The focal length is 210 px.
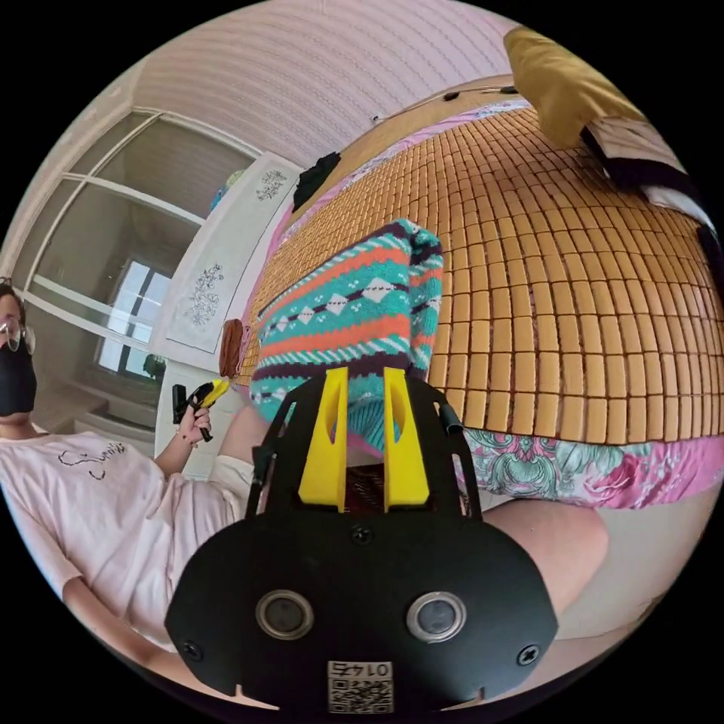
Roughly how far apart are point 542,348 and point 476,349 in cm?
7.5

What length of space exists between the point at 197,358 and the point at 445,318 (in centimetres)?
143.2

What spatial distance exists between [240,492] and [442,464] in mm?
491

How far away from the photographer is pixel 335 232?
601 millimetres

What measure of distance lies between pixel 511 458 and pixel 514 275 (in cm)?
20.8

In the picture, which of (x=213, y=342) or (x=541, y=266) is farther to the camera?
(x=213, y=342)

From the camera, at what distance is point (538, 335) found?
17.4 cm

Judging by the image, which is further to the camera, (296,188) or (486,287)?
(296,188)

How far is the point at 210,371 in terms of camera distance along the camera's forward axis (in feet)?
3.889

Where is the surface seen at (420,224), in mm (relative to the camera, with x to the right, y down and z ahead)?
(111, -281, 345)

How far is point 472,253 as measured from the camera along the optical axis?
0.249m

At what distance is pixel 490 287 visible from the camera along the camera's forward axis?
0.731ft

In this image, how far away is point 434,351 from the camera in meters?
0.261

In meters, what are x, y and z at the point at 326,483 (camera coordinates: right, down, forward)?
(-0.012, 0.037, 0.063)

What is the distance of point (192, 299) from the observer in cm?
103.7

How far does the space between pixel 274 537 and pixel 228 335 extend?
106.5 centimetres

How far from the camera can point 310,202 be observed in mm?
1060

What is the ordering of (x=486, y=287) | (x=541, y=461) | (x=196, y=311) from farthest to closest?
1. (x=196, y=311)
2. (x=486, y=287)
3. (x=541, y=461)

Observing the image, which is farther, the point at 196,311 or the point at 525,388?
the point at 196,311

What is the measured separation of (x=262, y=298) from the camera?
3.307 feet

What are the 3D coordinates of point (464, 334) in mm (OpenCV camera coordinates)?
(123, -43, 236)

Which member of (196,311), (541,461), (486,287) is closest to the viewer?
(541,461)

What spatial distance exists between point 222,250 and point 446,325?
154.4cm
